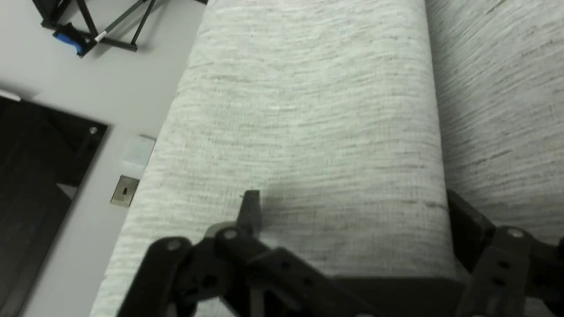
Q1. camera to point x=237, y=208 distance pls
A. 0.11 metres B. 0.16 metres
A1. B. 0.16 metres

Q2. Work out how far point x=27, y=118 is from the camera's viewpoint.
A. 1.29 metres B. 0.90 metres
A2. A. 1.29 metres

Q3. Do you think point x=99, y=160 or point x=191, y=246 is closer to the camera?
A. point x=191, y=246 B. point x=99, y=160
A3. A. point x=191, y=246

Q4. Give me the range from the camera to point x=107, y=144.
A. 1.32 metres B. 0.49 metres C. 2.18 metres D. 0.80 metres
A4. A. 1.32 metres

